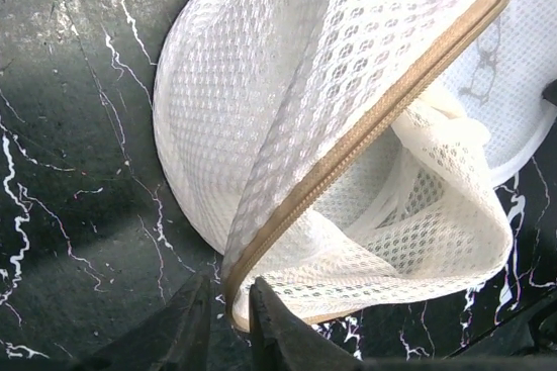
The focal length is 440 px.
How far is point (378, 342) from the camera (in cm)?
31.1
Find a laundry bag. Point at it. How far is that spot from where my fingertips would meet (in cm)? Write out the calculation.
Where the fingertips would meet: pixel (227, 282), depth ≈ 14.9 cm
Laundry bag: pixel (327, 170), depth ≈ 10.6 cm
Ahead = object depth - fingertip depth = 10.6 - 14.9 = -4.3 cm
Right of the fingertips ≈ 2.5 cm
Down from the fingertips ≈ -3.2 cm
Straight-line distance = √(ahead² + right² + down²) = √((-4.3)² + 2.5² + (-3.2)²) = 5.9 cm
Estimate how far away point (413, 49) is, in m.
0.099
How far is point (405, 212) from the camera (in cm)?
24.5
